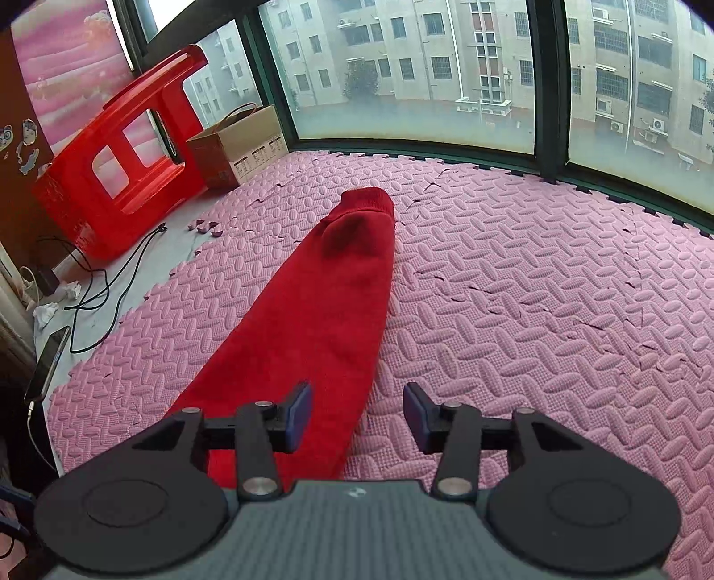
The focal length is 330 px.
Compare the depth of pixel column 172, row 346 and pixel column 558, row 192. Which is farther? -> Pixel column 558, row 192.
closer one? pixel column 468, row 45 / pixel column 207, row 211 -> Pixel column 468, row 45.
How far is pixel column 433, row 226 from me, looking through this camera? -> About 382 mm.
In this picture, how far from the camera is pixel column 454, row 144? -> About 533 mm.
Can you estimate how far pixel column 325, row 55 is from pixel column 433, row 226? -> About 471 mm.
